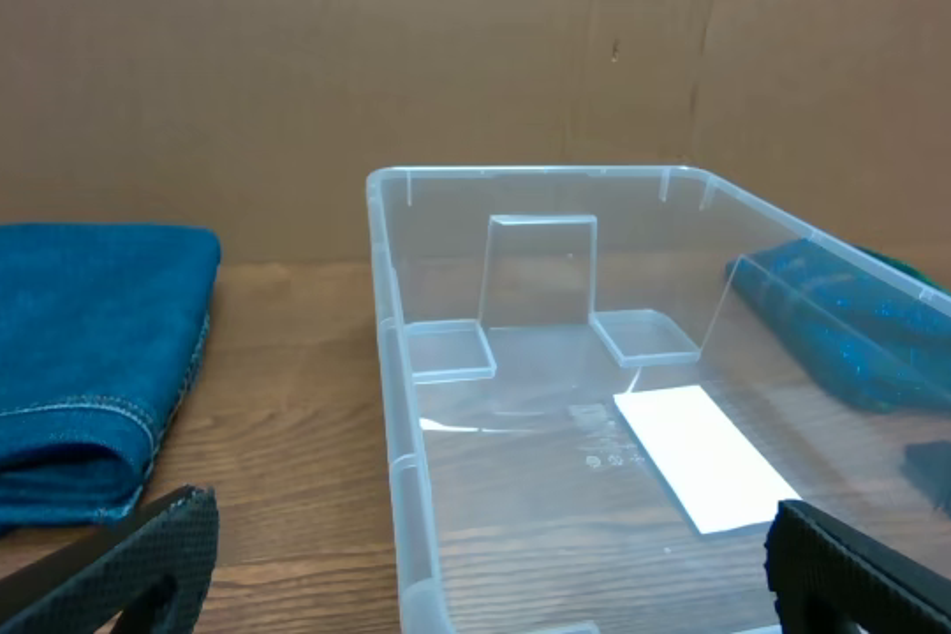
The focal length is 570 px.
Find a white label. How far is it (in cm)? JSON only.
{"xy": [728, 486], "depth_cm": 34.0}
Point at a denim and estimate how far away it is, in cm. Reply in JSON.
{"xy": [67, 305], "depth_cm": 38.4}
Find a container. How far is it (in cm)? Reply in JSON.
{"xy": [583, 284], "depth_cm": 48.7}
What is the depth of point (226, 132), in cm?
52.5
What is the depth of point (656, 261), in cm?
49.3
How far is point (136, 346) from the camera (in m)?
0.340
